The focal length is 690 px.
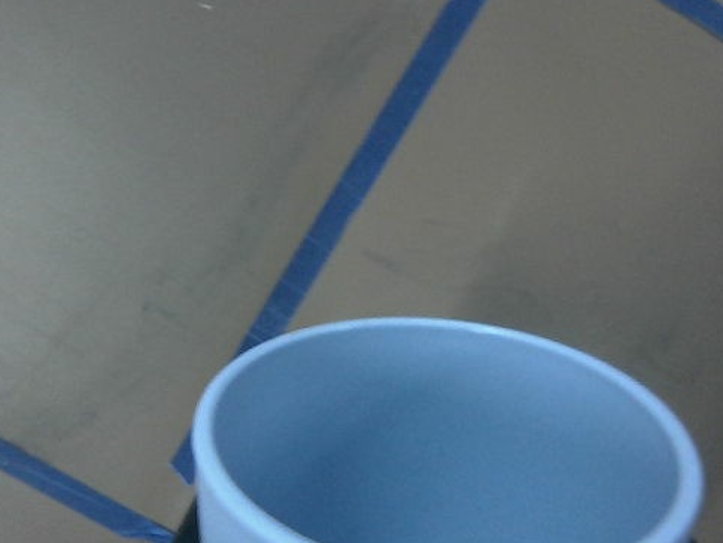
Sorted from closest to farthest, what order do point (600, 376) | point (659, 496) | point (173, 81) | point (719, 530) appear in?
point (659, 496) → point (600, 376) → point (173, 81) → point (719, 530)

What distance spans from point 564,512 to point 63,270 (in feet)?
0.546

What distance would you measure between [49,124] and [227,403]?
0.132 meters

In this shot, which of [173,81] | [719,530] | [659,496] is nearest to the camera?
[659,496]

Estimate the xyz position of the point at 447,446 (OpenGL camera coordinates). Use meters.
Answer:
(0.018, -0.037, -0.148)

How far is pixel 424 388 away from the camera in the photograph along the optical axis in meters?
0.146

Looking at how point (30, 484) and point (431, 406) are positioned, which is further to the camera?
point (30, 484)

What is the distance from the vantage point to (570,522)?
0.442 ft

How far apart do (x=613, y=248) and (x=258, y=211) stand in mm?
116

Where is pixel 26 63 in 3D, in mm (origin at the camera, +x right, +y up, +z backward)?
(-103, 64, -211)

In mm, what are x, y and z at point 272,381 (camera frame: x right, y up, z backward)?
(-18, -22, -137)

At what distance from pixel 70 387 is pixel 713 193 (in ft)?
0.719

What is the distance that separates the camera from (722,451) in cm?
23.9

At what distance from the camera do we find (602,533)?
13.1cm

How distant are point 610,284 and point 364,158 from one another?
0.091 m

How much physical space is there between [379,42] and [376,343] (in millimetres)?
110

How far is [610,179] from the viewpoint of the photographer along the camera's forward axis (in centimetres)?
22.3

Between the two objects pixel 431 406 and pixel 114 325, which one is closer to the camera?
pixel 431 406

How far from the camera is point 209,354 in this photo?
0.228 metres

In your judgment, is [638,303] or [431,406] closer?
[431,406]

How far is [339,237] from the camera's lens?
223 mm

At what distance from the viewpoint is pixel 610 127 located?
220 millimetres

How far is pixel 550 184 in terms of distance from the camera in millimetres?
222
